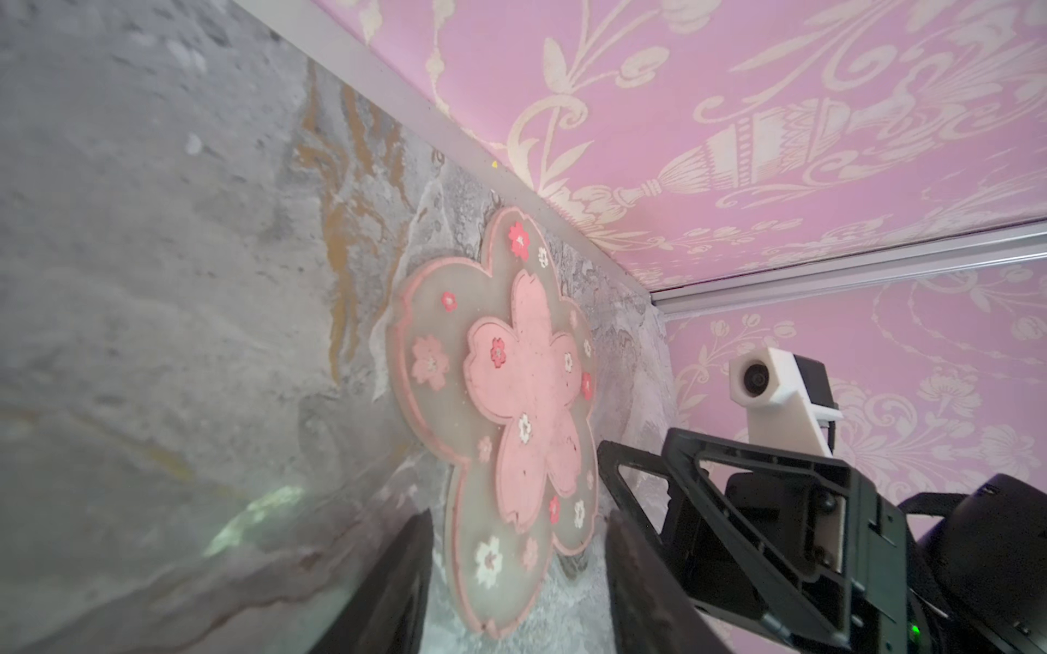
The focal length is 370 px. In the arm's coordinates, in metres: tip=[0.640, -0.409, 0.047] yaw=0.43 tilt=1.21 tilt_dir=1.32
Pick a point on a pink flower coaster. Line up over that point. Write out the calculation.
Pink flower coaster: pixel (492, 362)
Going straight down, the gripper lands at: (441, 525)
Gap right in the image ≈ 0.023 m
Gap up in the image ≈ 0.050 m
Image right, in the arm's axes = (cos(yaw), sin(yaw)) = (cos(0.43), sin(0.43)) = (0.909, 0.417)
Image up, in the arm's axes = (-sin(yaw), cos(yaw)) = (-0.417, 0.909)
Move = gap right · image right + gap up · image up = 0.023 · (0.909, 0.417) + 0.050 · (-0.417, 0.909) = (0.000, 0.055) m
New position = tip + move = (0.640, -0.409) + (0.000, 0.055) = (0.640, -0.354) m
Length of the move = √(0.000² + 0.055²) = 0.055 m
Lined up already (within 0.02 m)? 0.055 ≥ 0.02, so no
